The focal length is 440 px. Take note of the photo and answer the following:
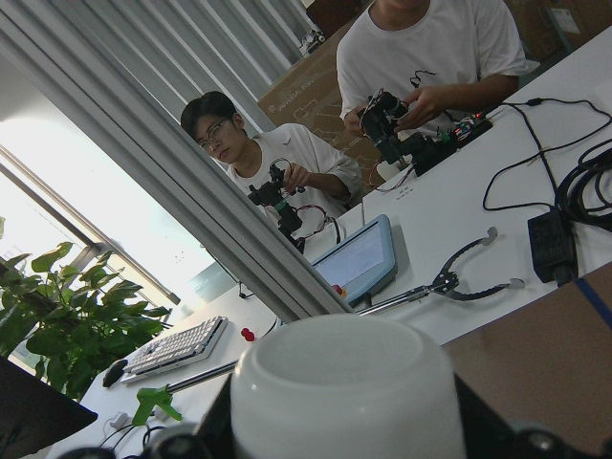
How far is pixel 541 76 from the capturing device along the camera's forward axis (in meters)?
1.16

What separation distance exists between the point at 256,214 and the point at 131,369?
82.6cm

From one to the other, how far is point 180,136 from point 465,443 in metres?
0.39

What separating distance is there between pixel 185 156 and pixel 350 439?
14.73 inches

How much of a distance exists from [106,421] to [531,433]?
1077mm

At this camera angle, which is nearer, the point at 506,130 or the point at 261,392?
the point at 261,392

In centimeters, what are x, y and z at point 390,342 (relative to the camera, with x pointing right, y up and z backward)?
(2.4, -3.3, -13.1)

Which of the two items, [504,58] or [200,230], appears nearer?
[200,230]

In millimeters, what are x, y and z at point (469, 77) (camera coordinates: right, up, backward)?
(466, 436, -1278)

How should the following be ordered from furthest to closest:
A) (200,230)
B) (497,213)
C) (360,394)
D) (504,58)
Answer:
(504,58) → (497,213) → (200,230) → (360,394)

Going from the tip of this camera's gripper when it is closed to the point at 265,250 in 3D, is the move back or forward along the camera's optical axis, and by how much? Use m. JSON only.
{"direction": "forward", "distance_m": 0.331}

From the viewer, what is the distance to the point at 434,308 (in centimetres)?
69.3

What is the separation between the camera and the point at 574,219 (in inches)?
24.99

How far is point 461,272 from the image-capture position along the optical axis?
0.72 metres

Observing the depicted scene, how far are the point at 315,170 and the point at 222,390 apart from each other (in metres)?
1.48

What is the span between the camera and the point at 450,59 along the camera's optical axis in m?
1.25

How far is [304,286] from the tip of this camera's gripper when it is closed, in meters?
0.36

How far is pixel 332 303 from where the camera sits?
0.55 metres

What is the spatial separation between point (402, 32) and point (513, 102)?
0.36 meters

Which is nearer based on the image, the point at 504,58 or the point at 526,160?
the point at 526,160

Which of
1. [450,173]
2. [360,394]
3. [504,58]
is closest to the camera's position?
[360,394]

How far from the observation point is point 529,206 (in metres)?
0.76

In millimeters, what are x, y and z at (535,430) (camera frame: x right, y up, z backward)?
(55, -49, -108)

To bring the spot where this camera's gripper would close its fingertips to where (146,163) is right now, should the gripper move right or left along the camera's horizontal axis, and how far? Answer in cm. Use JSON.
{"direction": "left", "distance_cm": 16.3}

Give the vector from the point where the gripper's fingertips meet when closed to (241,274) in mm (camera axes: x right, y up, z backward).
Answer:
(-84, 8, -321)

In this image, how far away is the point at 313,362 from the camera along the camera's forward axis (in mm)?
124

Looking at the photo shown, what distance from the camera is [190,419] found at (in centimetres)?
85.1
